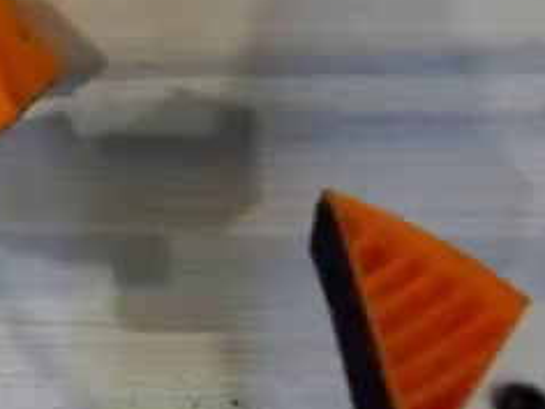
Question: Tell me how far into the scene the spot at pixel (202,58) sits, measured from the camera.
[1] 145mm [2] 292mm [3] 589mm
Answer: 2

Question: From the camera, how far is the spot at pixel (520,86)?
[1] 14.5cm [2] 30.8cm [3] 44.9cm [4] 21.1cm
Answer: 2

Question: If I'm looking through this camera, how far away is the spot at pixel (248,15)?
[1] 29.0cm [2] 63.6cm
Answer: 1

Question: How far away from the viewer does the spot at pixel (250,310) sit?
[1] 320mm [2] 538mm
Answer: 1

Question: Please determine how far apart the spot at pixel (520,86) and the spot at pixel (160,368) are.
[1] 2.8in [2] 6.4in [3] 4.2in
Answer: 2

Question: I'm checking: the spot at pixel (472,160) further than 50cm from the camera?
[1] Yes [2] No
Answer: 2

